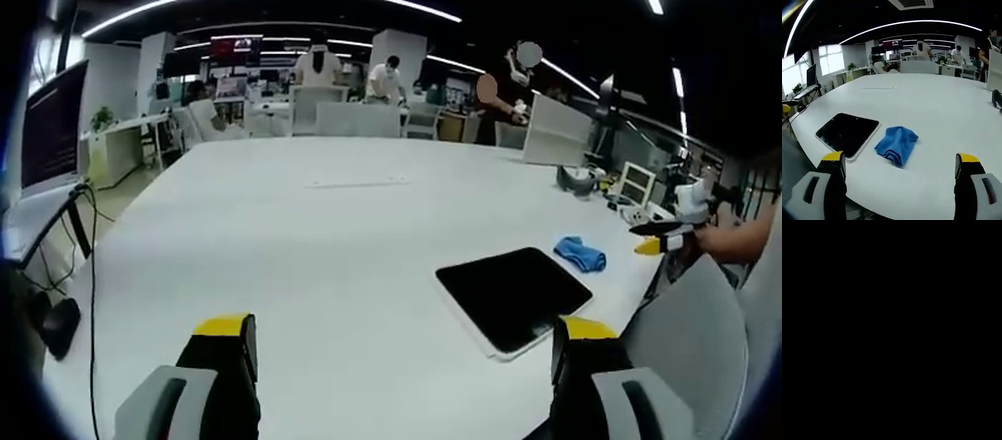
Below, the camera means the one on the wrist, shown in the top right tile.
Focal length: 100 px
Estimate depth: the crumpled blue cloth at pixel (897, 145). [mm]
195
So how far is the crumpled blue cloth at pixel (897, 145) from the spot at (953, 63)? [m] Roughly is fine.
3.61
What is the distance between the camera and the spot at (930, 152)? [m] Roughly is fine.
0.19
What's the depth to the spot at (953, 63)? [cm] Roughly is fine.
256
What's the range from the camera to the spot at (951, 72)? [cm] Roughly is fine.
233
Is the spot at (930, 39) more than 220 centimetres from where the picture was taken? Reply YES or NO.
YES.
